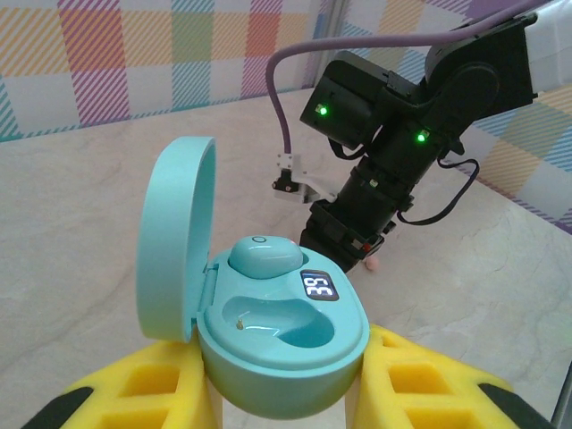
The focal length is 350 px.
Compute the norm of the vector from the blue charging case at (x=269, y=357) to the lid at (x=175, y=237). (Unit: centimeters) About 2.9 cm.
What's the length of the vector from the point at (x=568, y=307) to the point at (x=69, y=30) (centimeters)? About 81.1 cm.
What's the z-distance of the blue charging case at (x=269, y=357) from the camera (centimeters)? About 6.4 cm.
